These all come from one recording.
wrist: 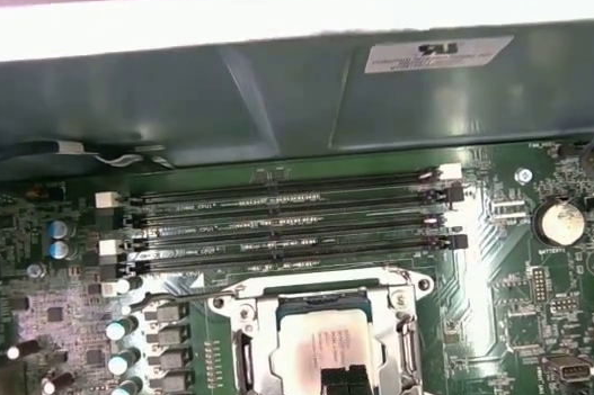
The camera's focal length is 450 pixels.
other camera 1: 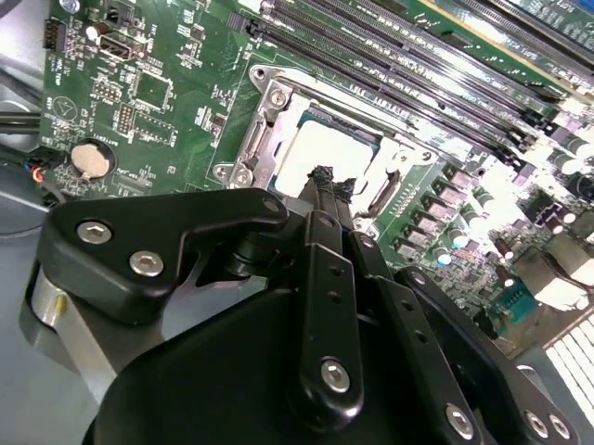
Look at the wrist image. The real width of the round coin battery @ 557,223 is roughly 1 inch.
